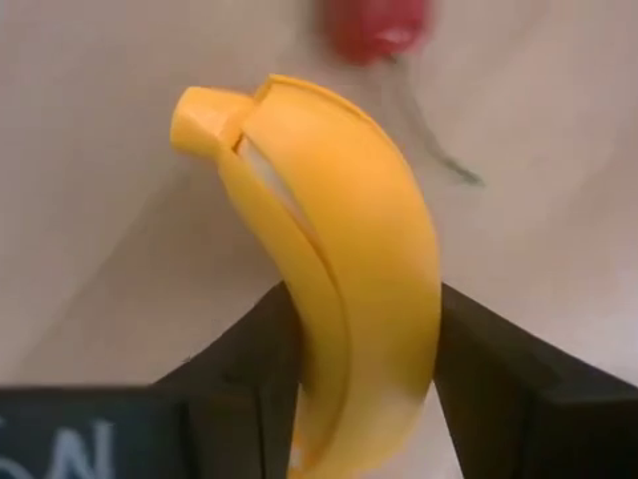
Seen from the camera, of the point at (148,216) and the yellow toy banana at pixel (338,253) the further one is the point at (148,216).
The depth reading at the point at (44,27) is 3.5 in.
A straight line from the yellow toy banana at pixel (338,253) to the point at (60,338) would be 3.2 in long.
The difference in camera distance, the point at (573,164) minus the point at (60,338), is 1.0 in.
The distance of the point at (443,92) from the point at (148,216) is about 3.3 in.
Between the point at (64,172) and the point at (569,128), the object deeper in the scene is the point at (569,128).
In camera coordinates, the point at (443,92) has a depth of 4.6 in.
